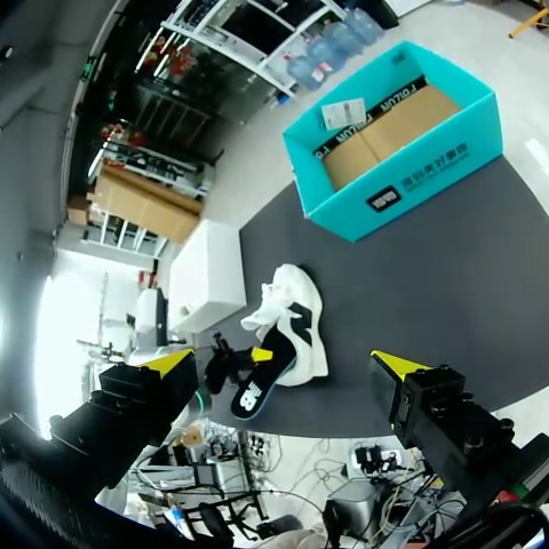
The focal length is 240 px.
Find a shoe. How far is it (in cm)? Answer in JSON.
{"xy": [291, 308], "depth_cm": 52.3}
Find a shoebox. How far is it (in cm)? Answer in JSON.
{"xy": [411, 122], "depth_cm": 43.3}
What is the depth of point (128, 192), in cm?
278.6
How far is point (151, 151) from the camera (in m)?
2.812
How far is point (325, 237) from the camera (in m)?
0.580
